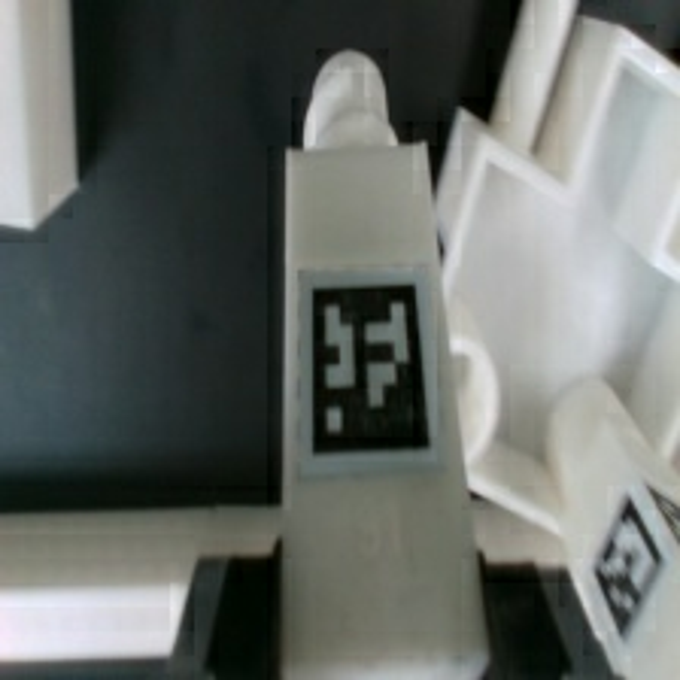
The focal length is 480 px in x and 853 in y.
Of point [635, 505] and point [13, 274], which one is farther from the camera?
point [13, 274]
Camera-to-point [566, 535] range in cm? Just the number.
18.6
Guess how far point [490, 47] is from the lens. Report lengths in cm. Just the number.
17.6
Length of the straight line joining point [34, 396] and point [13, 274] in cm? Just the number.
3.0
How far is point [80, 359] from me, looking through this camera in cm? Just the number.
19.9
